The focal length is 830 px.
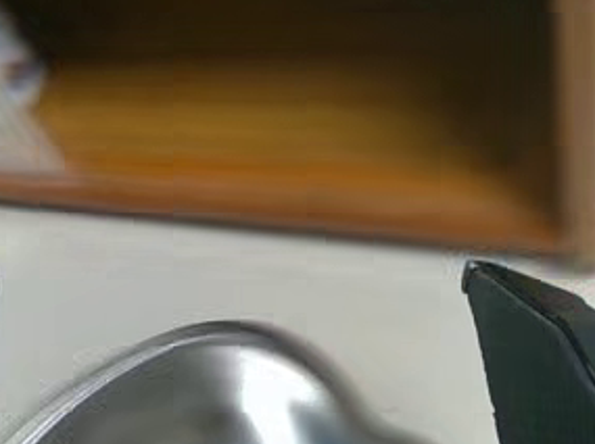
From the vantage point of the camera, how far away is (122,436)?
243mm

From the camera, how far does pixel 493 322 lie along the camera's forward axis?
0.11 m

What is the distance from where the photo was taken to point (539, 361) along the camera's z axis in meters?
0.09

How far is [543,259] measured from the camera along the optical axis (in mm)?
273
